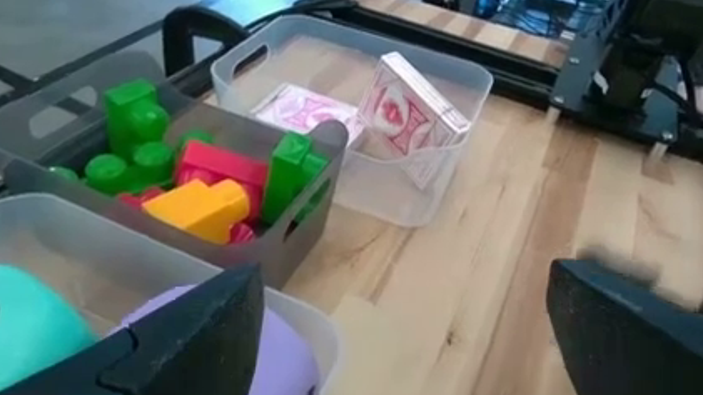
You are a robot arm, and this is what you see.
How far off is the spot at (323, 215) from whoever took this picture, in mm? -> 379 millimetres
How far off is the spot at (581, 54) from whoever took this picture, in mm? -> 615 millimetres
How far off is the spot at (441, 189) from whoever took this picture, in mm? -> 413 millimetres
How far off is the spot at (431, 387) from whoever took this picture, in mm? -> 315 millimetres
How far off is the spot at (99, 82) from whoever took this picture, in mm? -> 391 millimetres
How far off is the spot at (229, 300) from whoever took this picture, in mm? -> 85 millimetres
